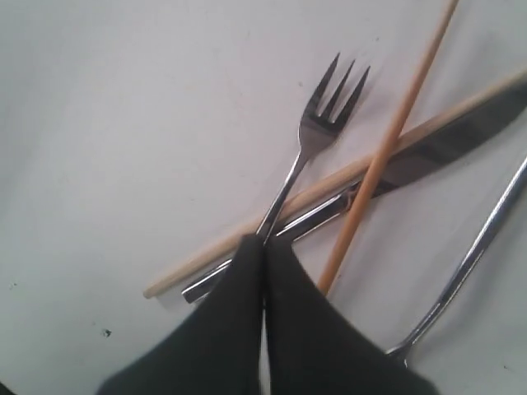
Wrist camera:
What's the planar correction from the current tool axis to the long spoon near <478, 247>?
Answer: Right 11.7 centimeters, down 3.5 centimeters
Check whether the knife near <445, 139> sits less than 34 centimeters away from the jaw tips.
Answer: Yes
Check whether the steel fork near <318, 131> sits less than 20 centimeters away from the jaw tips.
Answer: Yes
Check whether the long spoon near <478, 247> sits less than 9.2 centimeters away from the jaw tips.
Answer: No
